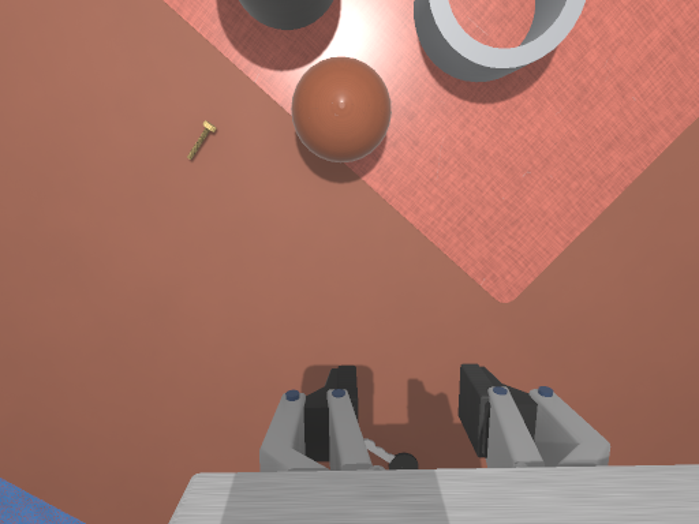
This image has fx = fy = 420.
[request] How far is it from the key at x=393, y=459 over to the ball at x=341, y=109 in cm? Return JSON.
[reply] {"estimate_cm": 30.6}
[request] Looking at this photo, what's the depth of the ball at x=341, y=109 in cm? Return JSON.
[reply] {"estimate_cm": 24.7}
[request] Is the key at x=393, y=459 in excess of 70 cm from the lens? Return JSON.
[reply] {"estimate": false}
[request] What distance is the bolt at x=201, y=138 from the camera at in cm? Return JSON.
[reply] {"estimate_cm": 30.8}
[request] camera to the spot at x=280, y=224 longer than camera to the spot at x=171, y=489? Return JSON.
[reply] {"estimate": false}
